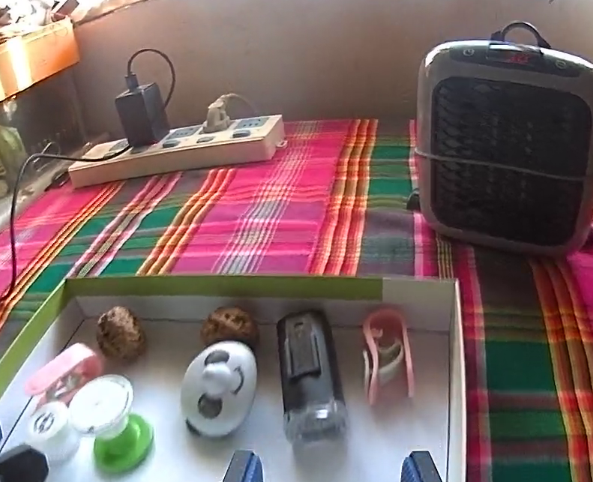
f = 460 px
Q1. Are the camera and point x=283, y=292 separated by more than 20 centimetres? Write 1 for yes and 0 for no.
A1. 1

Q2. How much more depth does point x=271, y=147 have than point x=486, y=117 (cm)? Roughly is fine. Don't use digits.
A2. twenty-two centimetres

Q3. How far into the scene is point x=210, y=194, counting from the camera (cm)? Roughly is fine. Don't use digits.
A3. forty-two centimetres

